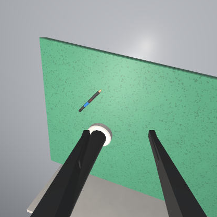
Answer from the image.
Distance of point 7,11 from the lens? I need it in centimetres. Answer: It's roughly 113.6 cm from the lens.
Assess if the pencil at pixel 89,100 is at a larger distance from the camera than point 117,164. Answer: No
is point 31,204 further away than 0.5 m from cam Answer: Yes
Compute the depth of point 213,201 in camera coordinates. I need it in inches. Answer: Looks like 19.5 in.
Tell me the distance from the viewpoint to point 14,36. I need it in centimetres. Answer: Estimated at 121.6 cm.
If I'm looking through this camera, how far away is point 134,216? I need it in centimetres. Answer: Maybe 64.7 cm.
